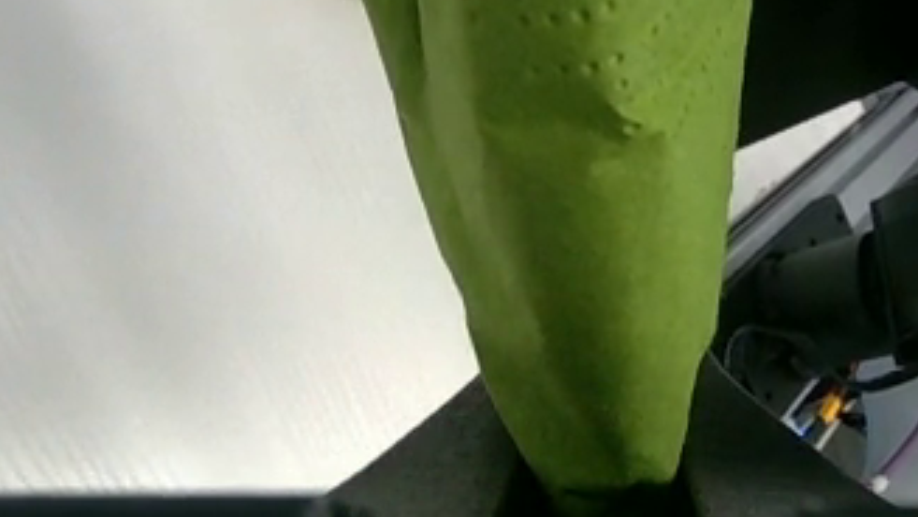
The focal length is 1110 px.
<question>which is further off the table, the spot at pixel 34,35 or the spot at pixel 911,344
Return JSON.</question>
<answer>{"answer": "spot at pixel 911,344"}</answer>
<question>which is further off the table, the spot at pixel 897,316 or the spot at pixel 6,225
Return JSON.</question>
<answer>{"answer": "spot at pixel 897,316"}</answer>
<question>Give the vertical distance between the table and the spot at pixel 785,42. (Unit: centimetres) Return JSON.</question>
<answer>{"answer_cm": 23.8}</answer>
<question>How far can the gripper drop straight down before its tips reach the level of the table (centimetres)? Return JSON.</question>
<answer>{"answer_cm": 21.1}</answer>
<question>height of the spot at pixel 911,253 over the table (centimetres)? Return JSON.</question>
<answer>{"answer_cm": 10.6}</answer>
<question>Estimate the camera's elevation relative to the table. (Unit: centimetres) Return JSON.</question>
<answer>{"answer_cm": 30.7}</answer>
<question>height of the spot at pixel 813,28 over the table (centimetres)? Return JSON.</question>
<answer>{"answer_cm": 24.0}</answer>
